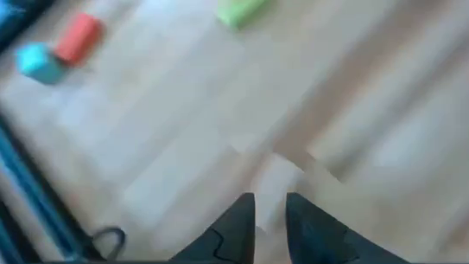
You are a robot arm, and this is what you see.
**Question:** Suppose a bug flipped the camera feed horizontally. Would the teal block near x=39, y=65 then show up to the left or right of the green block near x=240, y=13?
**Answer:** right

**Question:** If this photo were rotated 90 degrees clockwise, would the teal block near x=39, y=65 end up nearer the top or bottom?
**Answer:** top

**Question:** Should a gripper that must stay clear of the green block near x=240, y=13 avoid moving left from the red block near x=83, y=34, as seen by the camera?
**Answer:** no

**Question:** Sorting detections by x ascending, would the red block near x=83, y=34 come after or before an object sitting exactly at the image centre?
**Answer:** before

